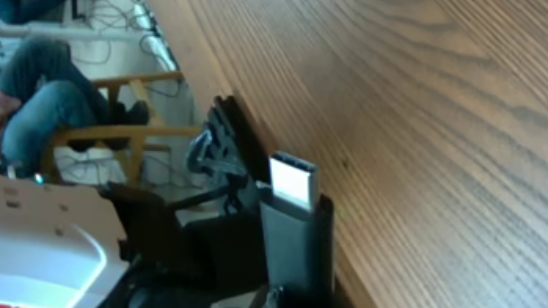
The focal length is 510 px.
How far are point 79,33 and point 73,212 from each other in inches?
132.29

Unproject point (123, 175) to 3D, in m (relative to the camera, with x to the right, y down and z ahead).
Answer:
(-0.641, 0.088, 2.254)

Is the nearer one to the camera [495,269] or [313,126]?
[495,269]

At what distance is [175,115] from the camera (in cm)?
243.5

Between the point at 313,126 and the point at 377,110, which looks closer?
the point at 377,110

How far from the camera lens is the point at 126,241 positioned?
300 millimetres

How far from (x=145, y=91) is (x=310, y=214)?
8.040 feet

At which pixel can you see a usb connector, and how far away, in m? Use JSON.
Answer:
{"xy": [292, 214], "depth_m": 0.086}

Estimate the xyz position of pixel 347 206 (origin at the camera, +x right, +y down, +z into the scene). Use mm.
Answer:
(56, 39, 382)

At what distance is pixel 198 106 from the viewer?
58.3 cm

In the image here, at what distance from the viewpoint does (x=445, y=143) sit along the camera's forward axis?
0.992ft

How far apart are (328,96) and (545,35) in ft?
0.570

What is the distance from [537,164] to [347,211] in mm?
155

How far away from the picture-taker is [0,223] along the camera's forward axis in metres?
0.251

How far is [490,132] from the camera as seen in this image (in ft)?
0.906

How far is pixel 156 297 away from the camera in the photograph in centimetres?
31.4

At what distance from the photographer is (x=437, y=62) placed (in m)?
0.302

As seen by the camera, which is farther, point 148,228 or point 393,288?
point 393,288
